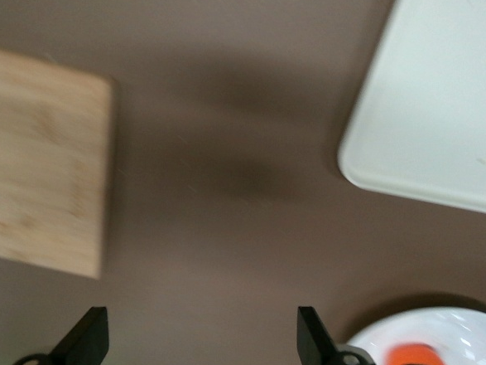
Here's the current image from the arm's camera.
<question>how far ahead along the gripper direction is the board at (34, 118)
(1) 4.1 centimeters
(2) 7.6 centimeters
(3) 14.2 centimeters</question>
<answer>3</answer>
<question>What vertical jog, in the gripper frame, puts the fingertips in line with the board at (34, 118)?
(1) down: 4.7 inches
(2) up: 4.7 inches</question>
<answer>2</answer>
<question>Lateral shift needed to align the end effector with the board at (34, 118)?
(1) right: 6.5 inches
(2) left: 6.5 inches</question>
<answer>2</answer>
